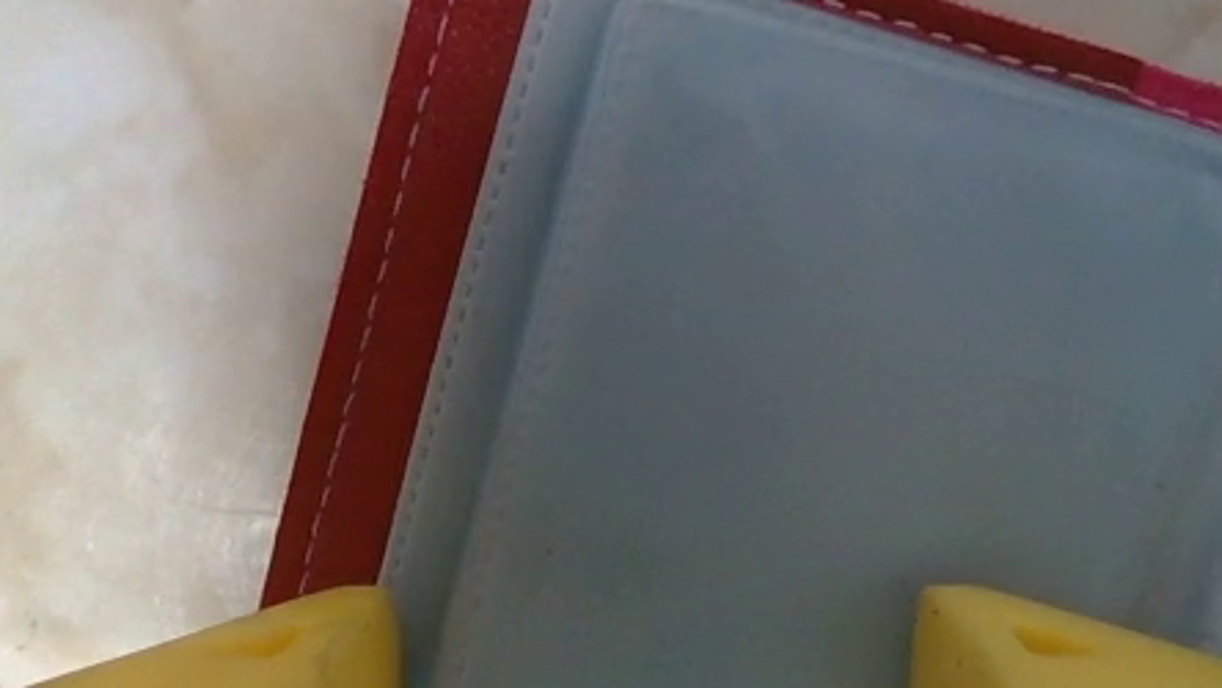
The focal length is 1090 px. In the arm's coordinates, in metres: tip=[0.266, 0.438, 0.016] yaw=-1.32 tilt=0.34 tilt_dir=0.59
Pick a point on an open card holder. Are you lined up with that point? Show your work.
Open card holder: pixel (871, 383)
Going straight down, the gripper lands at: (657, 641)
Error right in the image ≈ 0.017 m
Error up in the image ≈ 0.023 m
Image right, in the arm's axes = (cos(yaw), sin(yaw)) = (cos(-1.32), sin(-1.32)) = (0.248, -0.969)
Image up, in the arm's axes = (-sin(yaw), cos(yaw)) = (0.969, 0.248)
Move = error right × image right + error up × image up = 0.017 × (0.248, -0.969) + 0.023 × (0.969, 0.248) = (0.027, -0.011) m
Target = tip + move = (0.266, 0.438) + (0.027, -0.011) = (0.293, 0.427) m
Length of the move = √(0.027² + (-0.011)²) = 0.029 m
Lined up (within 0.02 m)? 0.029 ≥ 0.02, so no
